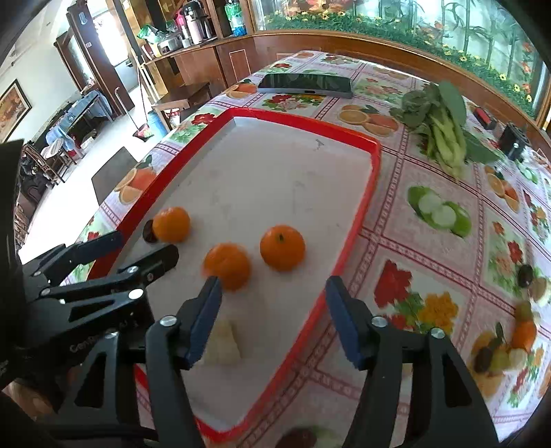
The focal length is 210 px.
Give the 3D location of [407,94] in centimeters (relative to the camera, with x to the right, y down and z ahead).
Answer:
(23.0, -22.7, 25.4)

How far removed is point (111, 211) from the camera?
0.225 m

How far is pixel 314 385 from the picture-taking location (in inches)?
4.75

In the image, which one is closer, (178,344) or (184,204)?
(178,344)

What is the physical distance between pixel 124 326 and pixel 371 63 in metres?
0.603

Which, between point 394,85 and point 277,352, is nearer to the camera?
point 277,352

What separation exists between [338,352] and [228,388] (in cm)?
8.7

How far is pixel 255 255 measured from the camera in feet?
0.574

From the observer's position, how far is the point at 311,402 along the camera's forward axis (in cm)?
11.4

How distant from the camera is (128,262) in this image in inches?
7.38

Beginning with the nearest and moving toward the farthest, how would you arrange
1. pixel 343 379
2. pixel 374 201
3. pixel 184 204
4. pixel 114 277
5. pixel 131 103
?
pixel 114 277
pixel 343 379
pixel 374 201
pixel 184 204
pixel 131 103

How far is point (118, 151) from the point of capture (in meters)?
0.859

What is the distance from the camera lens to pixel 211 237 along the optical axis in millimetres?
189

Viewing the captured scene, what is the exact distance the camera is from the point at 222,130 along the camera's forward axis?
0.259 metres

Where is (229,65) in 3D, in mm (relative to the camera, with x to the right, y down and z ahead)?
(-276, -1029, 1039)

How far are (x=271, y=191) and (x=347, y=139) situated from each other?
0.101 m

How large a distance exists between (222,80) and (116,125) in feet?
7.986

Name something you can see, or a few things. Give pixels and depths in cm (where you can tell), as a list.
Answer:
- small black box (515,141)
- pale chunk (224,343): 13.7 cm
